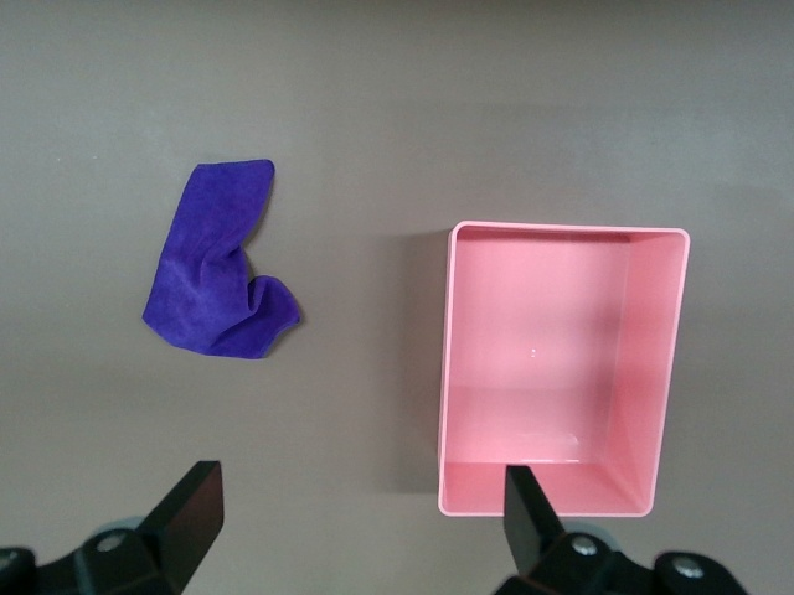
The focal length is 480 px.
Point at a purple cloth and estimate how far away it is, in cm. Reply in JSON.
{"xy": [205, 309], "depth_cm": 55.5}
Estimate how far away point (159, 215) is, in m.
0.559
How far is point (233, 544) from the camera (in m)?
0.639
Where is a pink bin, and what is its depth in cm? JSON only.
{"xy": [561, 329], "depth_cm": 59.1}
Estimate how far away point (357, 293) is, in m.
0.581
